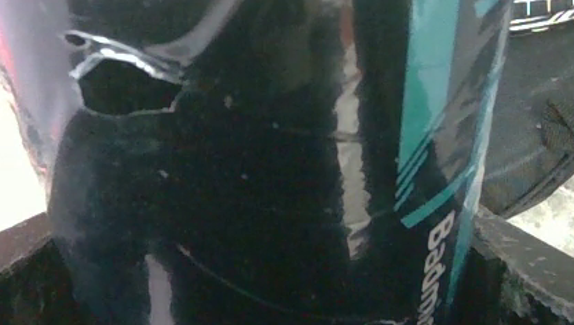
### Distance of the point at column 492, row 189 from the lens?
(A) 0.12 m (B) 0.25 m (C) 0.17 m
B

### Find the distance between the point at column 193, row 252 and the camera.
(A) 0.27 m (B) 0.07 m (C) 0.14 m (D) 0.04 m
B

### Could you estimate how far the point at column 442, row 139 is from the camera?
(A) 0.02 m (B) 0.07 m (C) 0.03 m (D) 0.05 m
B

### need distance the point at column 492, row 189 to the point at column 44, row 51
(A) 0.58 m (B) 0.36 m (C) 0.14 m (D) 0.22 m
D

